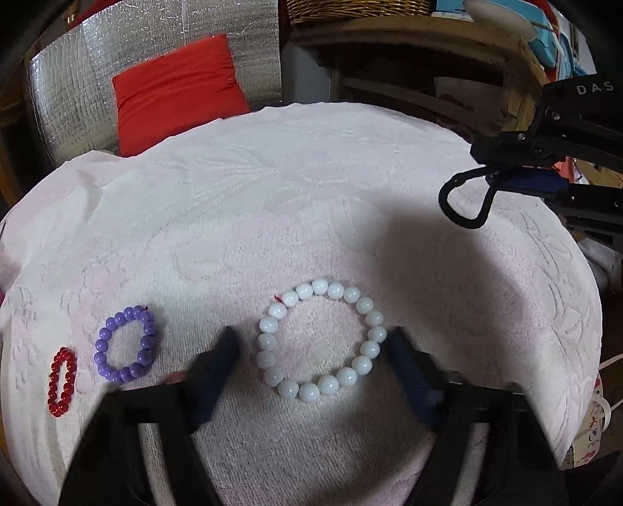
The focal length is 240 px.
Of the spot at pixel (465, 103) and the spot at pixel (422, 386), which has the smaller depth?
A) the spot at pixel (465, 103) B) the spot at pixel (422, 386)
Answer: B
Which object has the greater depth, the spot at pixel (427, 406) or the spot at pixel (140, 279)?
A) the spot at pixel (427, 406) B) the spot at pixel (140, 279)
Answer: B
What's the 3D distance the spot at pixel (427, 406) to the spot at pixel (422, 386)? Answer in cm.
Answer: 0.8 centimeters
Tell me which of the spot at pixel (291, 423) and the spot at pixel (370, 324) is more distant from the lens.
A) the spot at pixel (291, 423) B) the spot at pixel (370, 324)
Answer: B
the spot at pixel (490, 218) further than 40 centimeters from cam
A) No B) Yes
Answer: A
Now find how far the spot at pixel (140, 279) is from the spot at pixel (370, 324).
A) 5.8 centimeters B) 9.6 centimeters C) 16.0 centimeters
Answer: C
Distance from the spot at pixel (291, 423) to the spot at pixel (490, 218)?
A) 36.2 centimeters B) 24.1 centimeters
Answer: B
